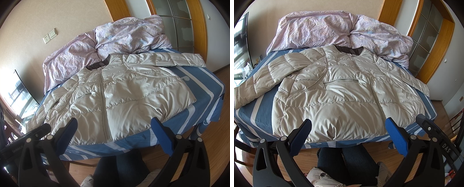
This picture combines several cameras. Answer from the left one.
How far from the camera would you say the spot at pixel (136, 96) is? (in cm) 27.0 centimetres
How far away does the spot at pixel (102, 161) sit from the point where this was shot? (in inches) 15.7 inches
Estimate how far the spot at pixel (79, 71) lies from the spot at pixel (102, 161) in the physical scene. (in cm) 59.3 centimetres
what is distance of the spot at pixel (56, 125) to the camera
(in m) 0.253 metres
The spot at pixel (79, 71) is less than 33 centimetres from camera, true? no
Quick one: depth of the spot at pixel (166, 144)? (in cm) 6.4 centimetres
